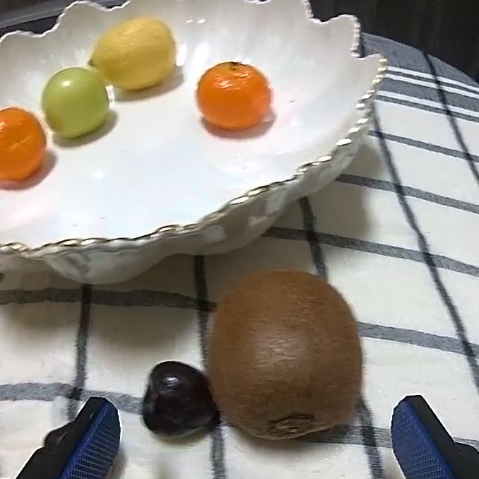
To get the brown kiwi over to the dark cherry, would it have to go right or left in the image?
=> Left.
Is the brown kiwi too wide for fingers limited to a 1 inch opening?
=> Yes.
